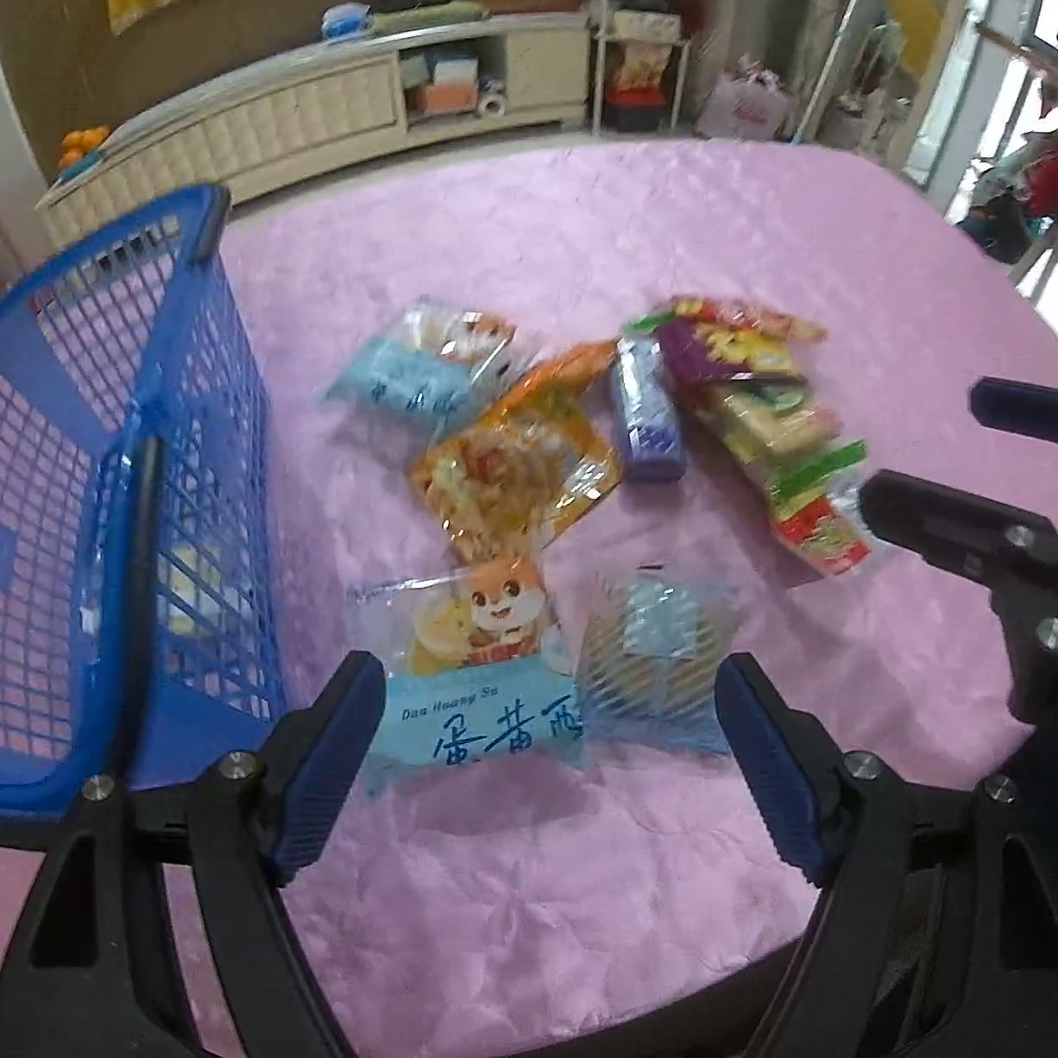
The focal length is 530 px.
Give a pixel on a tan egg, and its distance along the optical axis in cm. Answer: no tan egg in view
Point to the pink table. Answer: (539, 222)
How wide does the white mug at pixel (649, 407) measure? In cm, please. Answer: no white mug in view
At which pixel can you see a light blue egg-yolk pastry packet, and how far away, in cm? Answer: (479, 696), 15.1 cm
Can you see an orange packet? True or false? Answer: true
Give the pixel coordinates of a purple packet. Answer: (647, 412)
